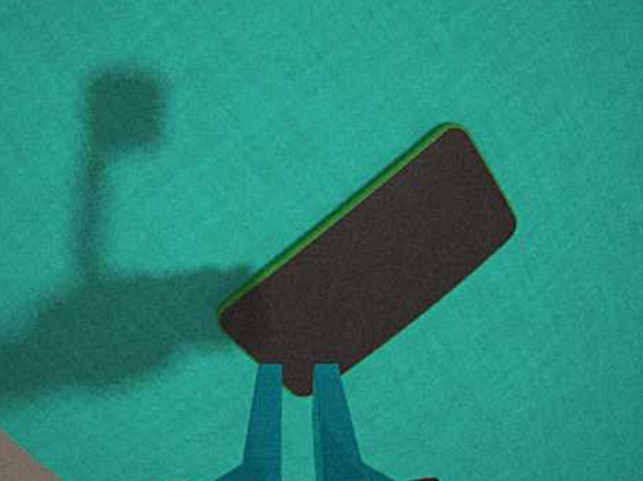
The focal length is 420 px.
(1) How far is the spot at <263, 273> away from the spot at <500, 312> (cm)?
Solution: roughly 14.5 cm
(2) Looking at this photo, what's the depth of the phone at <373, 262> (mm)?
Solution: 203 mm from the camera.
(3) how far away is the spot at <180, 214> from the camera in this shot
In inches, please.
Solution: I'd estimate 7.4 in.
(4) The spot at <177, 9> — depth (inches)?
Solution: The depth is 6.2 in.
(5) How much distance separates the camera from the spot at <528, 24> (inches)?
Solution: Close to 7.3 in.
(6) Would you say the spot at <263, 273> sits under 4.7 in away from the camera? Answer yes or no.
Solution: no
